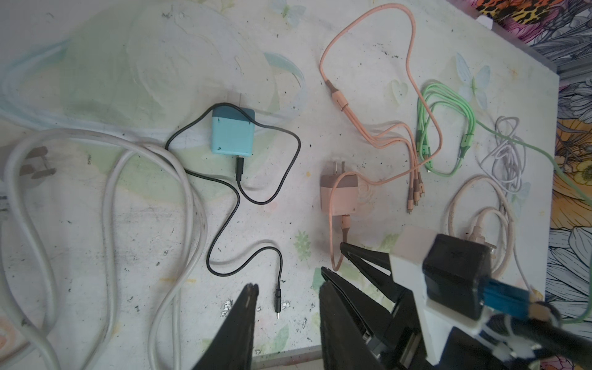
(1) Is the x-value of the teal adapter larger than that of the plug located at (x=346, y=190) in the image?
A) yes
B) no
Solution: B
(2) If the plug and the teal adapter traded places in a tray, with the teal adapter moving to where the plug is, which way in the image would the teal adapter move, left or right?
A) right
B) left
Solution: A
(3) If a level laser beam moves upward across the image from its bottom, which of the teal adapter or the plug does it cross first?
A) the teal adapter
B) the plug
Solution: B
